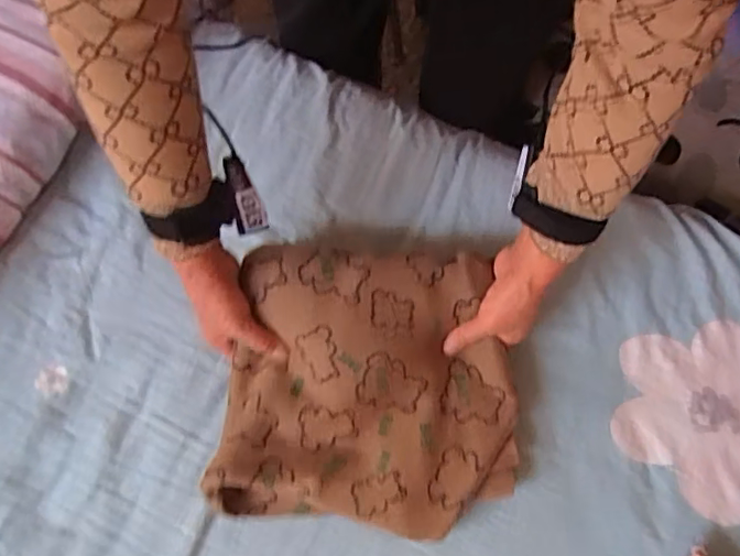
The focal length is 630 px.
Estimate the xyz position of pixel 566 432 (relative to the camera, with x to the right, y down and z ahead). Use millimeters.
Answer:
(199, 156, 612)

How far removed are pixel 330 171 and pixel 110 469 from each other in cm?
39.3

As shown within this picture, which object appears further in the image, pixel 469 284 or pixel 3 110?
pixel 3 110

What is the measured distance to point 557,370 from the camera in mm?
635

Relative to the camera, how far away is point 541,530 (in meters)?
0.587

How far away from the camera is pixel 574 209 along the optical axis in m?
0.490

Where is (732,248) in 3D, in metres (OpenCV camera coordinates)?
(0.401, -0.033, 0.665)

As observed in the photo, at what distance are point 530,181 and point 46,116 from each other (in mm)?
505

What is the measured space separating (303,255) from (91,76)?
0.235 m

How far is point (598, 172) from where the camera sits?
459mm

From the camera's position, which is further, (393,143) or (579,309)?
(393,143)

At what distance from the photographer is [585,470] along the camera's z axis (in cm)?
59.7

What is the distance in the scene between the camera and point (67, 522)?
0.638 meters

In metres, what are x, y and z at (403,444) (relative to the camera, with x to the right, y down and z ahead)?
(0.032, 0.159, 0.588)

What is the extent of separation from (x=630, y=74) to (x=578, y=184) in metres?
0.093

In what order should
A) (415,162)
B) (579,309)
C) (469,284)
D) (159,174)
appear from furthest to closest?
(415,162) → (579,309) → (469,284) → (159,174)

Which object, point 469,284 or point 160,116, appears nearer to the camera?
point 160,116

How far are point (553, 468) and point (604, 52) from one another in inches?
15.29

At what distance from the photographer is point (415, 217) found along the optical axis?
0.704 meters

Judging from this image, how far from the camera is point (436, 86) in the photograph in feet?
2.867

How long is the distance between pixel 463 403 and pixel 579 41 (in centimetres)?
33.5

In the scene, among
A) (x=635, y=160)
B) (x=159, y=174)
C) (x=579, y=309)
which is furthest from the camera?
(x=579, y=309)

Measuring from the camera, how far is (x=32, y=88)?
0.680 meters
